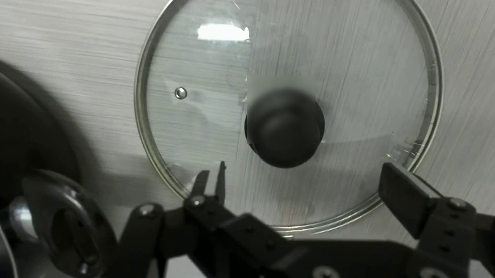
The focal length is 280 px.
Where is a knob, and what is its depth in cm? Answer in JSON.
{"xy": [285, 129], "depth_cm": 20.6}
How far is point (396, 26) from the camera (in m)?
0.216
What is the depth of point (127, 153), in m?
0.274
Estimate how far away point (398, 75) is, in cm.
23.1
